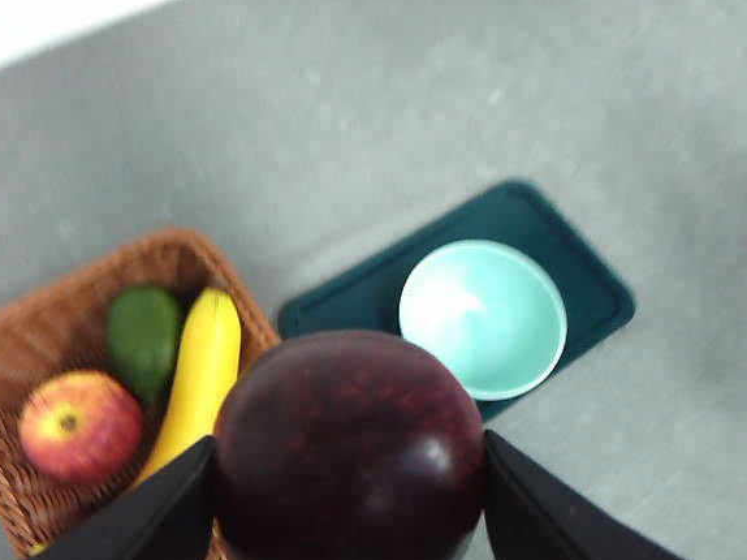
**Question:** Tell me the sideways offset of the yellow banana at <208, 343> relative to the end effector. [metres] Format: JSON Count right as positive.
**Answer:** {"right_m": -0.095}

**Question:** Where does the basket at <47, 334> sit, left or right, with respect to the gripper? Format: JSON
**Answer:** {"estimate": "left"}

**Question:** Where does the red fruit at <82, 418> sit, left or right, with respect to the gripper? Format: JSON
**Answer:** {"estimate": "left"}

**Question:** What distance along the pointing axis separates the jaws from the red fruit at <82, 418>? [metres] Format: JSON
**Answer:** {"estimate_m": 0.211}

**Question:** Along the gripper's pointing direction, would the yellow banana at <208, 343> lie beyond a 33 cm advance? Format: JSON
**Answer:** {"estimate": false}

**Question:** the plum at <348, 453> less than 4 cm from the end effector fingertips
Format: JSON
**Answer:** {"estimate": true}

